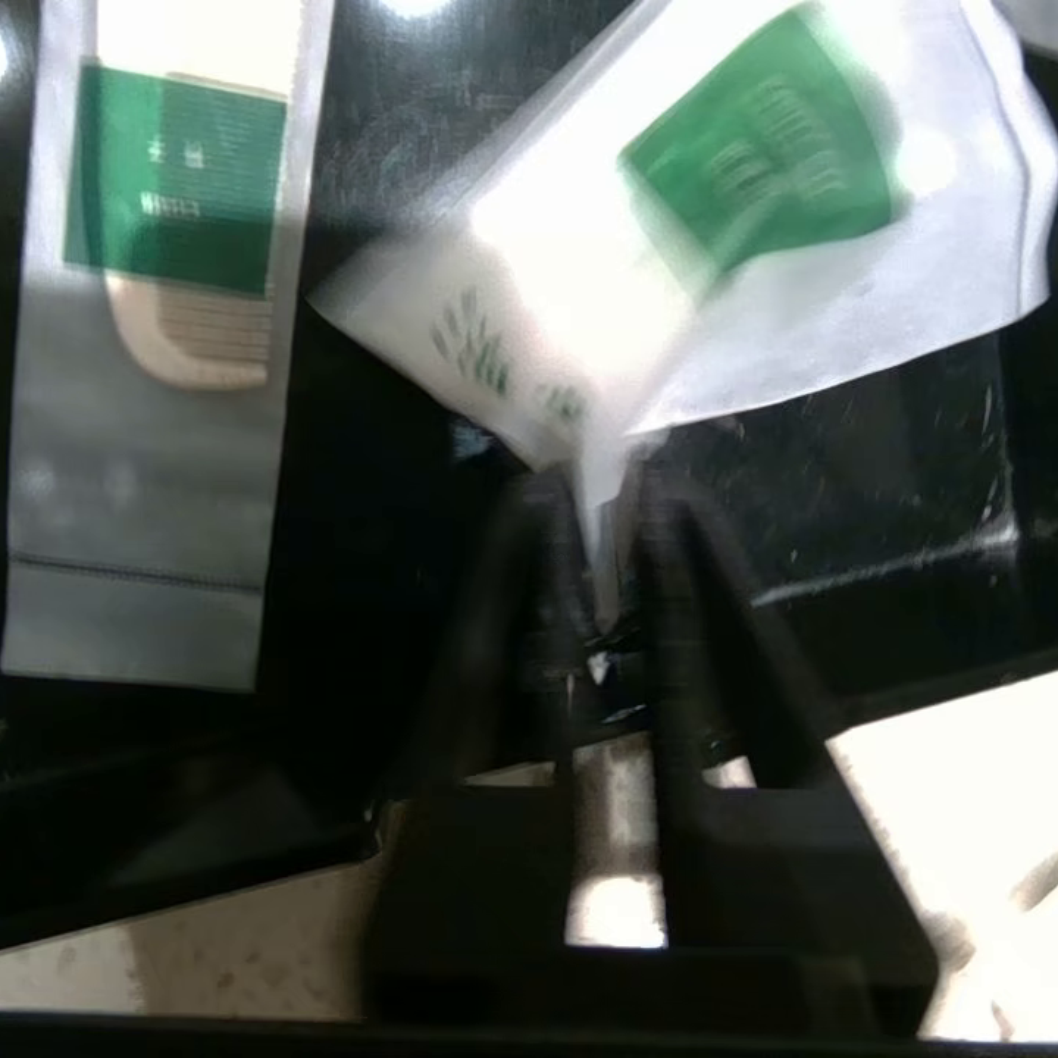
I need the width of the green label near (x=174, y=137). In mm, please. Around 29 millimeters
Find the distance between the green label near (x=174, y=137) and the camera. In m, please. Around 0.138 meters
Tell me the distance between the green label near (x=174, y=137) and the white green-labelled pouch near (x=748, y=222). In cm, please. Around 8.4 centimeters
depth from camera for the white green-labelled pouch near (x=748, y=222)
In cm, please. Around 11.3 centimeters
